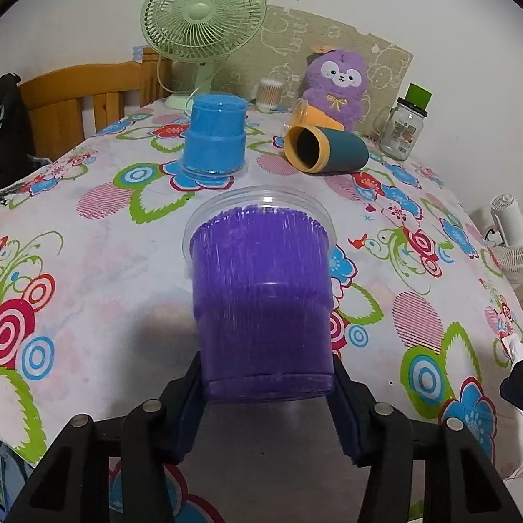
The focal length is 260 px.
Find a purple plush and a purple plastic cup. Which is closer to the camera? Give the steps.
Purple plush: at (333, 92), depth ~ 40.1 cm
Purple plastic cup: at (263, 301), depth ~ 8.5 cm
Comparison: 8.5 < 40.1
Closer to the camera: purple plastic cup
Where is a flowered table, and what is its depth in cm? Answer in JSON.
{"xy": [104, 266], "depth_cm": 14.9}
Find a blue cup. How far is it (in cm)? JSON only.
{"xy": [217, 134], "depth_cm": 20.1}
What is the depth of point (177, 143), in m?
0.284
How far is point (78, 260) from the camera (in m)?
0.147
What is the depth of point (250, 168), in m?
0.266
